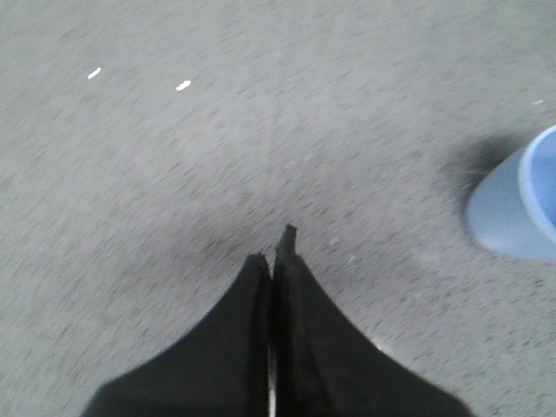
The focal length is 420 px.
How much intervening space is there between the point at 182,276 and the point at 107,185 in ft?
0.310

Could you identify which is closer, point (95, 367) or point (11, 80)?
point (95, 367)

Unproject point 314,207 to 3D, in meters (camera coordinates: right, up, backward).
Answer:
(0.028, -0.014, -0.332)

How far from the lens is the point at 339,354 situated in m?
0.071

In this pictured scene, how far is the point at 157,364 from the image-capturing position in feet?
0.218

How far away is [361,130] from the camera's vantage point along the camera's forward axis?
0.349 m

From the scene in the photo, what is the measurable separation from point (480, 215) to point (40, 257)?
31.8 cm

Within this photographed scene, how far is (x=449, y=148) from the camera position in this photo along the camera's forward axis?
13.53 inches

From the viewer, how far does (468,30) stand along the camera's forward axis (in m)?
0.370

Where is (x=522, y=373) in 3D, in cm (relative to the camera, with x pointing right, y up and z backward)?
(17.1, -13.0, -30.1)

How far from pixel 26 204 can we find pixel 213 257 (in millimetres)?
152

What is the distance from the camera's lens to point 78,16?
37.5 cm

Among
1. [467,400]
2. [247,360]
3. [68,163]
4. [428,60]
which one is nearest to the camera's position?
[247,360]

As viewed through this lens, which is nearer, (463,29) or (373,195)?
(373,195)

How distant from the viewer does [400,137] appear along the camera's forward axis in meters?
0.347

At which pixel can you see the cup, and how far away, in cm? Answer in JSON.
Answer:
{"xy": [518, 208], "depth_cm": 22.9}

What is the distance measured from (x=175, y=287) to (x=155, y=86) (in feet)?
0.548

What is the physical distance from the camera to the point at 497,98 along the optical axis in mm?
354
